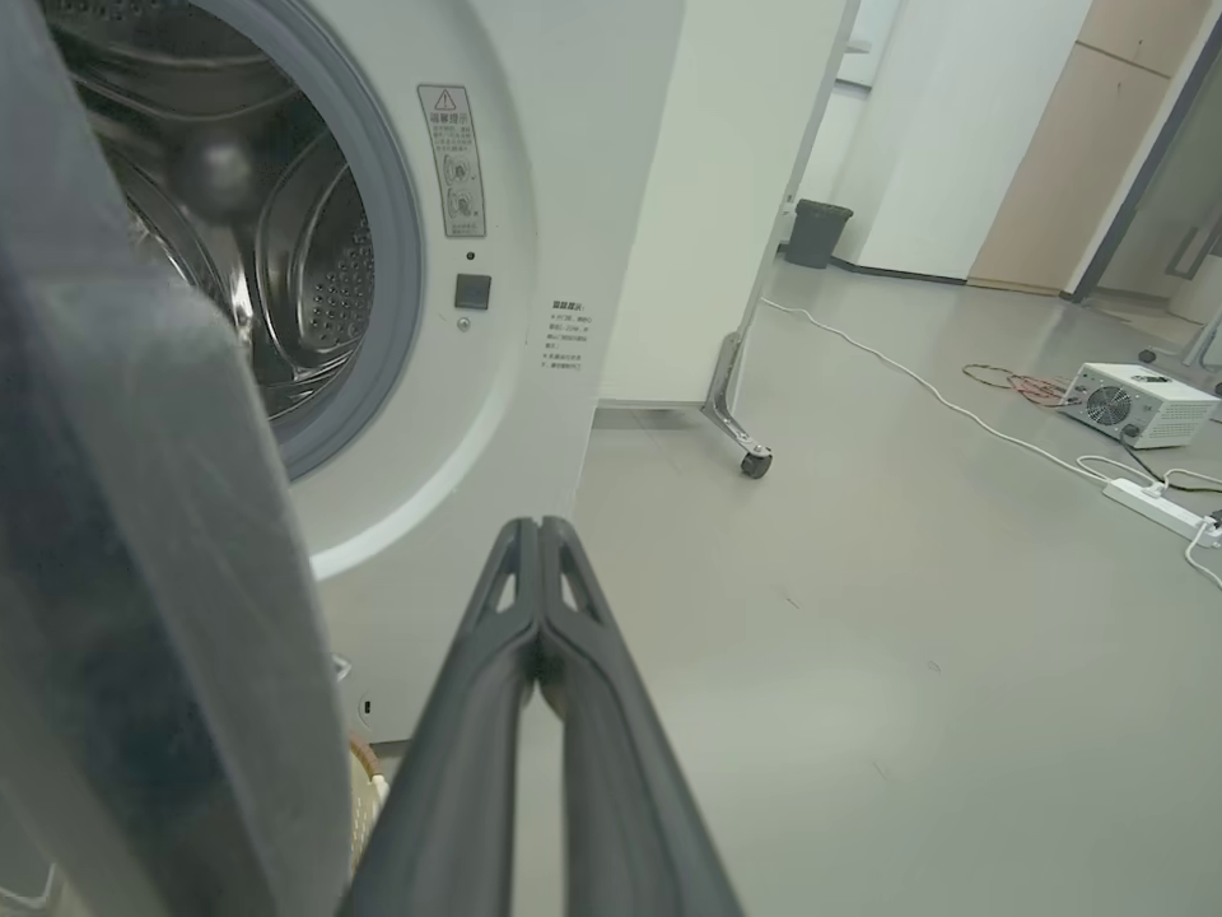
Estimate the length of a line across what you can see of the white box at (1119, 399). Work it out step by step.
Real span ≈ 36.4 cm
Opposite edges: (1069, 381), (1198, 429)
Apparent span = √((1198 - 1069)² + (429 - 381)²) = 138 px
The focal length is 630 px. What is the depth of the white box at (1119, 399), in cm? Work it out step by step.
Distance = focal length × real span / apparent span = 630 × 36.4 / 138 = 166.2 cm
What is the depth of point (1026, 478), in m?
1.379
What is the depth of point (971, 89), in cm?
291.8
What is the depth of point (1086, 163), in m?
3.307
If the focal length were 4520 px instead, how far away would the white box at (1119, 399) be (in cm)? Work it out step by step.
Distance = focal length × real span / apparent span = 4520 × 36.4 / 138 = 1192.2 cm
